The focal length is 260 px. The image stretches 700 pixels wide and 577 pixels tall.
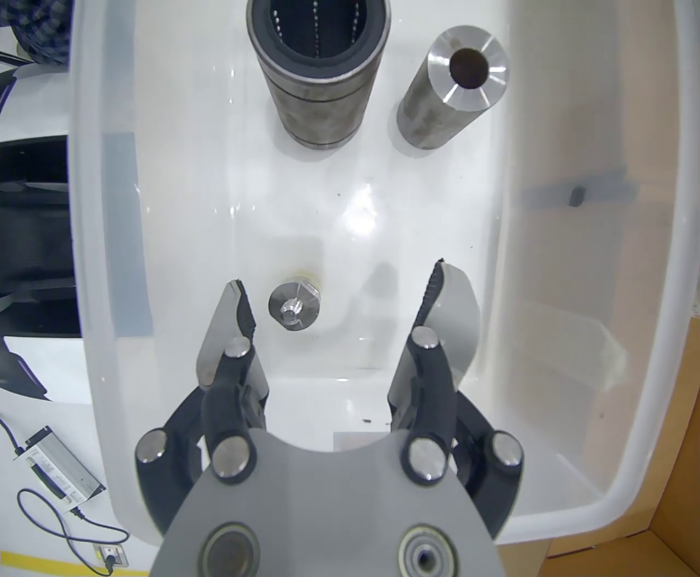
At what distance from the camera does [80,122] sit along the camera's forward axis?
66 millimetres

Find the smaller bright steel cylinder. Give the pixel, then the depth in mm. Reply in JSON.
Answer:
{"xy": [451, 87], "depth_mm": 108}

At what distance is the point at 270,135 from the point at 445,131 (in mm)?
101

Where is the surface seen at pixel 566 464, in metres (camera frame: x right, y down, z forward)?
(0.110, 0.089, 0.113)

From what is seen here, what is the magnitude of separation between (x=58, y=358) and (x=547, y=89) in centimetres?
68.2

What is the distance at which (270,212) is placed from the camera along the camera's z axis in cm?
16.4

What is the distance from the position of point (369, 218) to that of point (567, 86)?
4.79 inches

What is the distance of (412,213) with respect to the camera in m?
0.167

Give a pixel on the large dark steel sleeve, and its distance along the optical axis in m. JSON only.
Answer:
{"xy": [316, 82], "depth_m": 0.089}

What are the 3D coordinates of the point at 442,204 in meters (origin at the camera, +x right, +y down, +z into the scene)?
(0.067, -0.047, 0.166)

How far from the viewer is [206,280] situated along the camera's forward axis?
0.169 metres

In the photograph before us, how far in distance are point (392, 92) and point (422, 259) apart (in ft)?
0.344

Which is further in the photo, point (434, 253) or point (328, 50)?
point (434, 253)

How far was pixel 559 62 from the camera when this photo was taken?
0.392 feet

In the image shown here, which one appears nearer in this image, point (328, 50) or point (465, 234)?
point (328, 50)

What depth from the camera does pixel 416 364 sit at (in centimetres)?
7.9

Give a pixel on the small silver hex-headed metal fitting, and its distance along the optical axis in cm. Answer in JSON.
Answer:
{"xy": [293, 311], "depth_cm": 12.1}

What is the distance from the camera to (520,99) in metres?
0.149

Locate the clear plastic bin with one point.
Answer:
(82, 218)

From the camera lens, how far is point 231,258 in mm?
168
